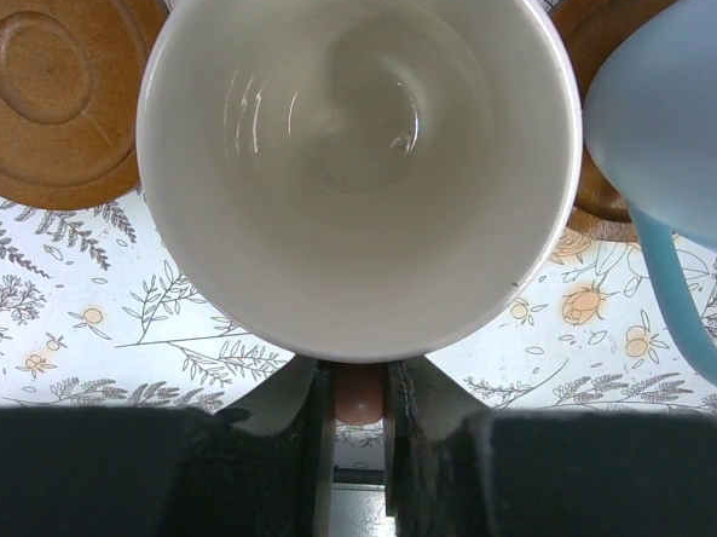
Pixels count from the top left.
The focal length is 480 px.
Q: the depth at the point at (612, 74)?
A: roughly 16.0 cm
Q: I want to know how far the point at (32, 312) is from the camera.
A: roughly 22.5 cm
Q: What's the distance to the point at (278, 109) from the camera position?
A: roughly 12.1 cm
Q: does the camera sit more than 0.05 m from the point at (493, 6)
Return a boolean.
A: true
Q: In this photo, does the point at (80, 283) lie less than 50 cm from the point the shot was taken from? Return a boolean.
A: true
